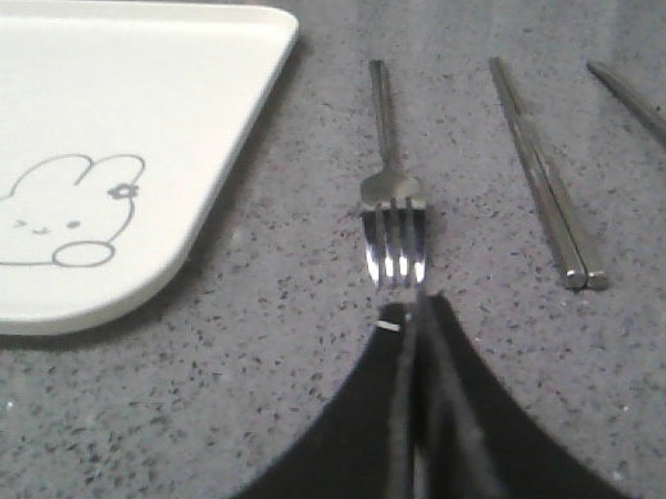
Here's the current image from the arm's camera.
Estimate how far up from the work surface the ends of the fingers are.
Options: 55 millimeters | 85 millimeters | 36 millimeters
55 millimeters
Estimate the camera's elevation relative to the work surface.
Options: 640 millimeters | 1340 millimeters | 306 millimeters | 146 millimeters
146 millimeters
